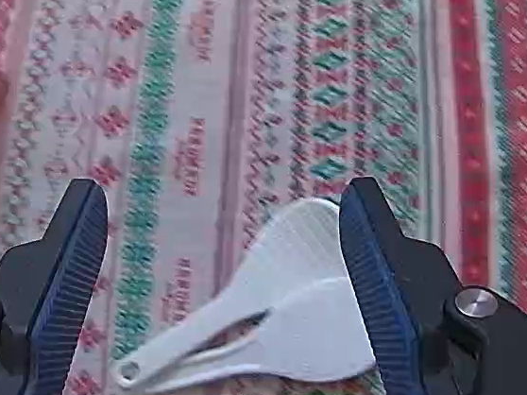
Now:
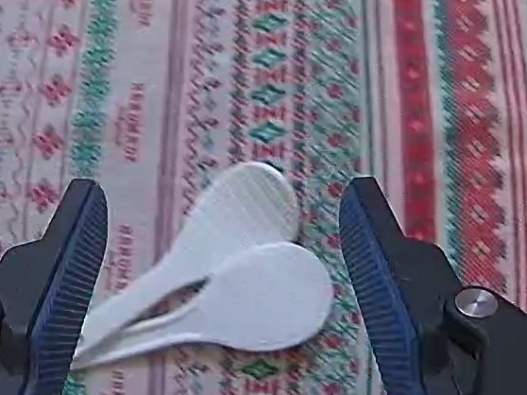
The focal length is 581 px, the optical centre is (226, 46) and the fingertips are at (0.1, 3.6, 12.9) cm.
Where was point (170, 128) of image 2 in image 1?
[230, 163]
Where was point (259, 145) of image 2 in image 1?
[320, 182]
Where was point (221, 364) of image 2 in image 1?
[278, 394]
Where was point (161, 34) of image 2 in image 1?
[220, 69]
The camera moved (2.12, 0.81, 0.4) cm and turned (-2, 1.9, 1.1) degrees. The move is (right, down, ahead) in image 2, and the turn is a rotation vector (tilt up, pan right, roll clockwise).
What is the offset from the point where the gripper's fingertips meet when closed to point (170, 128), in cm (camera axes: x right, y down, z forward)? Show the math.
Same point in image 1: (230, 163)
Lens distortion: small
Without the rotation = (230, 163) rotated by (2, -1.9, -1.1) degrees = (213, 142)
Disparity in x = 213 - 170 = 43 px
Pixels from centre = 213 - 226 = -13 px
Depth = (focal length · move right - pixels from centre · move ahead) / disparity = (581 · 2.12 - (-13) · 0.4) / 43 = (1231.72 - (-5.2)) / 43 = 1236.92 / 43 = 28.8 cm
Right of the camera = (x - centre x) · depth / focal length = (170 - 226) · 28.8 / 581 = -2.8 cm
Down from the camera = (y - centre y) · depth / focal length = (128 - 46) · 28.8 / 581 = 4.1 cm
Offset = (right, down, depth) - fingertips = (-2.8, 4.1, 28.8) - (0.1, 3.6, 12.9) = (-2.9, 0.5, 15.9) cm
Between the fingers? no
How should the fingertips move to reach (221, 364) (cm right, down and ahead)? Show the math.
Same point in image 1: (278, 394)
Lens distortion: too large to triangulate
Estimated depth ≈ 23.3 cm
Right of the camera ≈ -0.2 cm
Down from the camera ≈ 14.3 cm
Offset = (right, down, depth) - fingertips = (-0.2, 14.3, 23.3) - (0.1, 3.6, 12.9) = (-0.3, 10.7, 10.4) cm
Between the fingers? no
